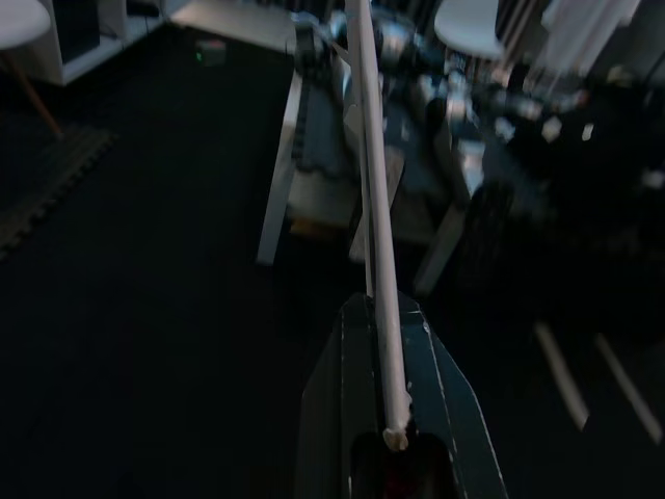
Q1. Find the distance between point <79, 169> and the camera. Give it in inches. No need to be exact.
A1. It's roughly 51 inches from the lens.

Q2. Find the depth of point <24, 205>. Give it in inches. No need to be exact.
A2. It's roughly 44 inches from the lens.

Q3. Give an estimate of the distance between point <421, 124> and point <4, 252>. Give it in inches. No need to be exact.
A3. About 43 inches apart.

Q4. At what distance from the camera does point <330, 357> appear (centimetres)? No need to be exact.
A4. Its depth is about 8 centimetres.

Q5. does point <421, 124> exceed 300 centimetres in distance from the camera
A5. Nope.

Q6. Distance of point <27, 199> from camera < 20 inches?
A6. Nope.

